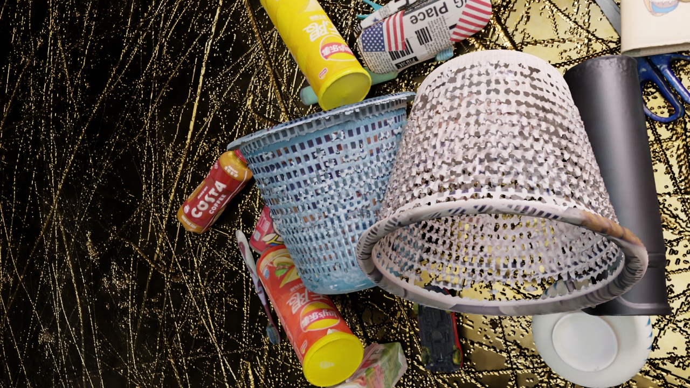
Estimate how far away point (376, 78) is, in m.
0.641
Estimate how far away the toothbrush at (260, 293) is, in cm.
76.7
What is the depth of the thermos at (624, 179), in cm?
48.0
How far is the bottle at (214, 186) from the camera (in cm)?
77.4
